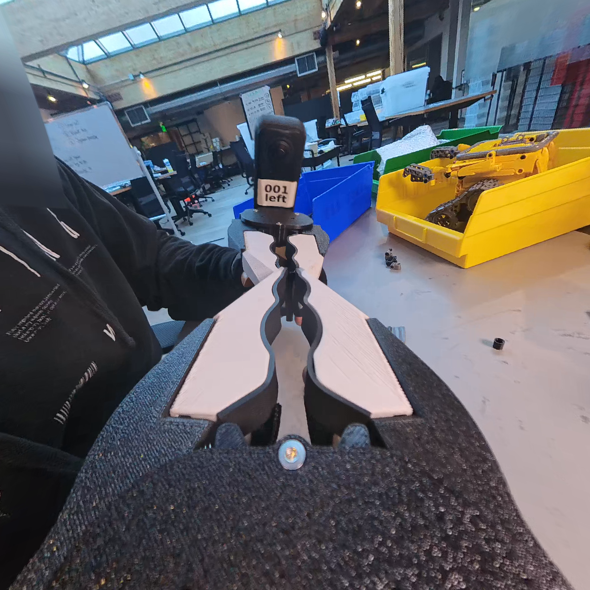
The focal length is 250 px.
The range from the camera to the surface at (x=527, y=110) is 396.2 centimeters.
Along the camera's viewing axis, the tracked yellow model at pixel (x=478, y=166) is 33.4 centimeters out.
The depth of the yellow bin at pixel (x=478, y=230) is 29.2 centimeters.
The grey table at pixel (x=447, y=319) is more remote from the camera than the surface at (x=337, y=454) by 21.4 centimeters.
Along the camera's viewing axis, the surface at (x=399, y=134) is 349.4 centimeters out.
